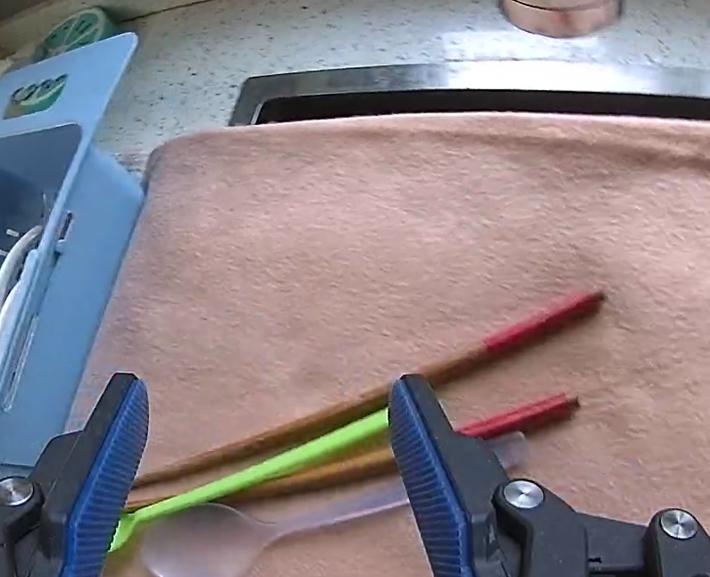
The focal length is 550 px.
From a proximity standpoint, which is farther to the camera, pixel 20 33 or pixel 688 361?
pixel 20 33

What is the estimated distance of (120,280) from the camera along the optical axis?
27.0cm

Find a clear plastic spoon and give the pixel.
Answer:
[211, 547]

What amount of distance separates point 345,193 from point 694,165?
0.151 metres

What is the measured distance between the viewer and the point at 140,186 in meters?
0.300

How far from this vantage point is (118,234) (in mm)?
282

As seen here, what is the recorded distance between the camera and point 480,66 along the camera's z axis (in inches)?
11.19

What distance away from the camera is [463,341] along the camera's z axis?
20.1 centimetres

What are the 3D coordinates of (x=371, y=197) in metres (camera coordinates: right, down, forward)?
(0.007, -0.039, 0.236)

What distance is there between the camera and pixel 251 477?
20.0 cm

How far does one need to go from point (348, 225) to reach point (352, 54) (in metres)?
0.150

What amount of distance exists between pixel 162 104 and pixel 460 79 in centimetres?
21.6

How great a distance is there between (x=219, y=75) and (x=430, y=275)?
23.8 centimetres

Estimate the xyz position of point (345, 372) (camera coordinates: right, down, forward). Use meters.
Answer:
(-0.003, 0.033, 0.213)

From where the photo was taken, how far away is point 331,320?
222mm

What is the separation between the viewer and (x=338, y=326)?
220 millimetres

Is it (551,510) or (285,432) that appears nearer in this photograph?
(551,510)

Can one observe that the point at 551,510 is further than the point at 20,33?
No
